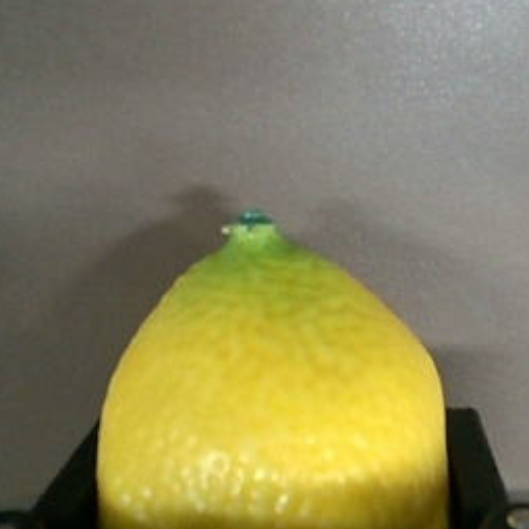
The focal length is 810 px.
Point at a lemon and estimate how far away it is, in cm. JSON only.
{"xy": [276, 471], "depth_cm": 11.1}
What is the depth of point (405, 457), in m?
0.12
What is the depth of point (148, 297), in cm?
15.9
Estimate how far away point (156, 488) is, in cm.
11.4
